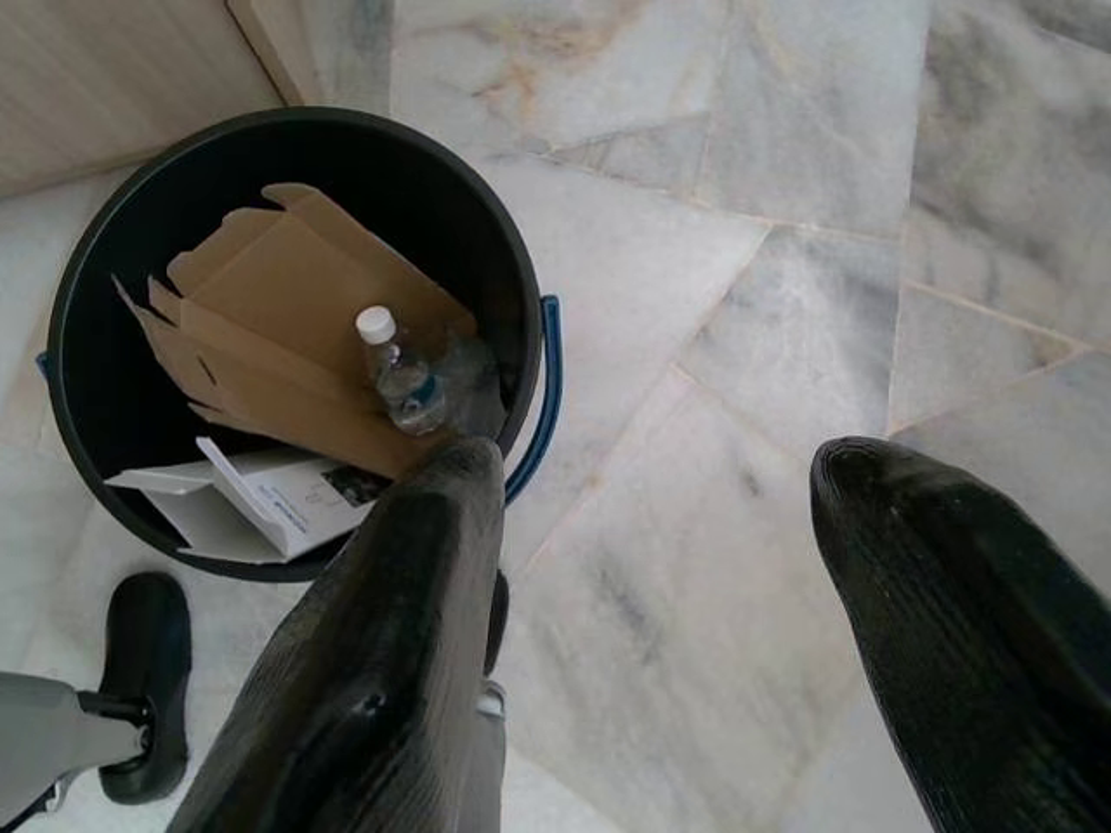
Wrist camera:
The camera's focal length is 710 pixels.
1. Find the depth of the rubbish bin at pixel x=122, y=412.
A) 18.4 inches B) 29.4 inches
A)
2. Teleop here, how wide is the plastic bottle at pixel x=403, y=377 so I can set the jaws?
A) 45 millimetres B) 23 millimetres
A)
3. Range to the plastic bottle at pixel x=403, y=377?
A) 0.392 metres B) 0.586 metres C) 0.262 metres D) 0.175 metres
B)
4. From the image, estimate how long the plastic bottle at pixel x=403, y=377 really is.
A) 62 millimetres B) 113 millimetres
B)
